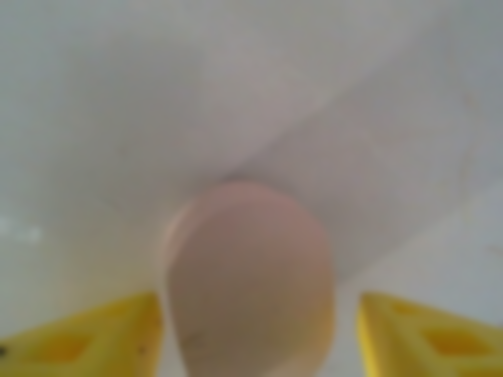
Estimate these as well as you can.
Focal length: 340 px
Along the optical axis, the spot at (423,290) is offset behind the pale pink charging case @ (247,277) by six centimetres.
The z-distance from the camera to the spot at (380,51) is ten centimetres.
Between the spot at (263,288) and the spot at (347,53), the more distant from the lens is the spot at (347,53).
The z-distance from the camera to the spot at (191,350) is eight centimetres.
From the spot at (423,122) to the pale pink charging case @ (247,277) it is eight centimetres.
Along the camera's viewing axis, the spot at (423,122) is eleven centimetres out.
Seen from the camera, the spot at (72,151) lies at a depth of eight centimetres.
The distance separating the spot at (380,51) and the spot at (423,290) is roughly nine centimetres.
